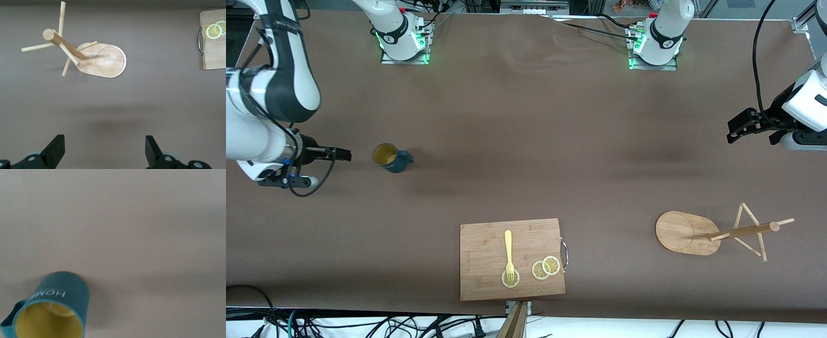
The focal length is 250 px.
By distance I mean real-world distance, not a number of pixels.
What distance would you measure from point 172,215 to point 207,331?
0.646 feet

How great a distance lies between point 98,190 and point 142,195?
0.187ft

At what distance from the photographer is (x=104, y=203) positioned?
335mm

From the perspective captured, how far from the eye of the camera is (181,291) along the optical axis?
37.2 centimetres

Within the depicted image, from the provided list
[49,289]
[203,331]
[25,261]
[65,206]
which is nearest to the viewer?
[49,289]

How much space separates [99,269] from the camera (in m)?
0.36

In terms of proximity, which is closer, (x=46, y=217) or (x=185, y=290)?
(x=46, y=217)

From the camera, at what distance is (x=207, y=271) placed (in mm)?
361

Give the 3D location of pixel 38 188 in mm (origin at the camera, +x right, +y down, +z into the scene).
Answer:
(-95, -83, 331)

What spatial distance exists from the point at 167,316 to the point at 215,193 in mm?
191

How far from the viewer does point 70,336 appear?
0.33m

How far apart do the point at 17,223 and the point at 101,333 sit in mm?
207

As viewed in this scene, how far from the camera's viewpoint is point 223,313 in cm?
38.2

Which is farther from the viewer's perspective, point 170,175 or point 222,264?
point 222,264

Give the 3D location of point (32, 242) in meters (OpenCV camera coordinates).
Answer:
(-0.112, -0.015, 0.354)

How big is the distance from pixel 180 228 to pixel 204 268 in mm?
71

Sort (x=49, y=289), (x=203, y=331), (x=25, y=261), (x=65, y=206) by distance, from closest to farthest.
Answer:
(x=49, y=289), (x=65, y=206), (x=25, y=261), (x=203, y=331)

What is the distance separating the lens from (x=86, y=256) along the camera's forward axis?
359 mm

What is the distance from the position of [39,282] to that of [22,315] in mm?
76

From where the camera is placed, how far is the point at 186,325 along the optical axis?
390 millimetres

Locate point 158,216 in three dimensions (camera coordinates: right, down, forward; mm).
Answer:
(60, -49, 339)

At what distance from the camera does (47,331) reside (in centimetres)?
34.7

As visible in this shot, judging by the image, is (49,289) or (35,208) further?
(35,208)
